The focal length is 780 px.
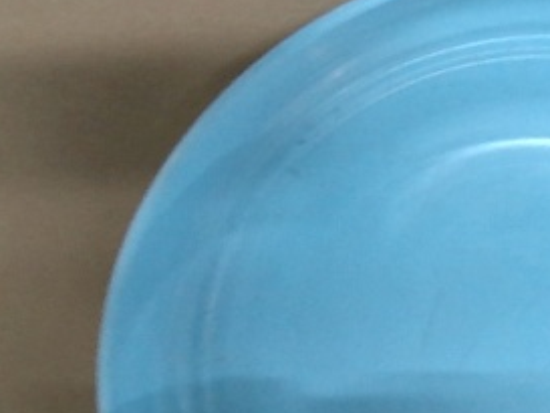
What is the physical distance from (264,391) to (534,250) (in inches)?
2.91

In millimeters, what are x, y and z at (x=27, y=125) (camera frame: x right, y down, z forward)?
(-59, -19, 189)

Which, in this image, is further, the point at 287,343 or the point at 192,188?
the point at 287,343

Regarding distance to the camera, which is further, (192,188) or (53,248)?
(53,248)

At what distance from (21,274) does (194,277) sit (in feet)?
0.155

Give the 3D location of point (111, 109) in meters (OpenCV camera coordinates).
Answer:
(-0.038, -0.023, 0.186)

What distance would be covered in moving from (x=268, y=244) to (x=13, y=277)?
0.217ft

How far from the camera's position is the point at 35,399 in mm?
206

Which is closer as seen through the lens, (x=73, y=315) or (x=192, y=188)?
(x=192, y=188)

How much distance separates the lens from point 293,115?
0.170m

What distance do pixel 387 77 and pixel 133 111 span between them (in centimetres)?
6.0

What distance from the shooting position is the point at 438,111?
0.570ft

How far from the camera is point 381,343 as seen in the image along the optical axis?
189 millimetres

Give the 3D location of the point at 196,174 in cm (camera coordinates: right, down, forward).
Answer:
(-1.6, -0.7, 16.7)

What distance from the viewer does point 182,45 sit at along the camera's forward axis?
181mm

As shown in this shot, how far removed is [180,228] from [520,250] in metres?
0.079

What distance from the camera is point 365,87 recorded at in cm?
17.1

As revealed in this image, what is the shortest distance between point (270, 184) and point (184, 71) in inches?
1.29

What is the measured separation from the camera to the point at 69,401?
0.672ft

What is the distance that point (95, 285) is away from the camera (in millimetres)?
197

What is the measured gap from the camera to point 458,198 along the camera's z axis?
0.586ft
